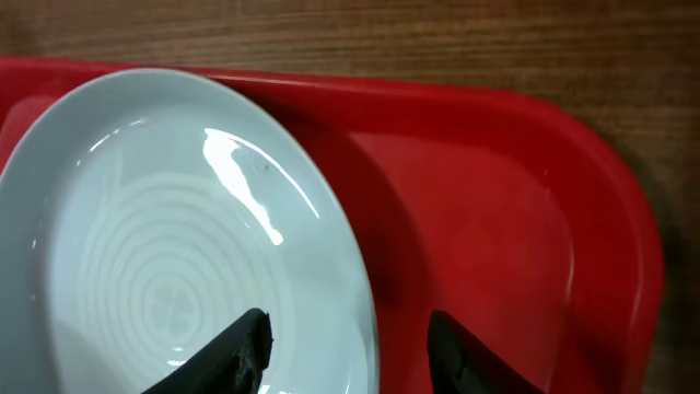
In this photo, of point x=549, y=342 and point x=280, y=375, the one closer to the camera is point x=549, y=342.
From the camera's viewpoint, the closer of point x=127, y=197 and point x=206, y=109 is point x=206, y=109.
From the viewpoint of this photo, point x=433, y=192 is 11.5cm away.
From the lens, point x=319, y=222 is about 11.9cm away.
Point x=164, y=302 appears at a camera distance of 14.7cm.
